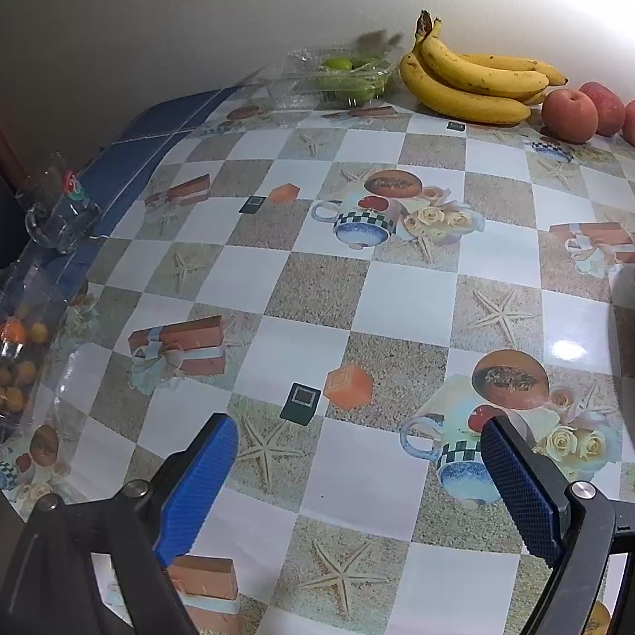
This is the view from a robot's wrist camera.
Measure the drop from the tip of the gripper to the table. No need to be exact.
I'd estimate 8 cm.
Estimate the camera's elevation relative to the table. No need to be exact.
The camera is at 21 cm.
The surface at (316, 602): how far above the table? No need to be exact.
Its height is 0 cm.
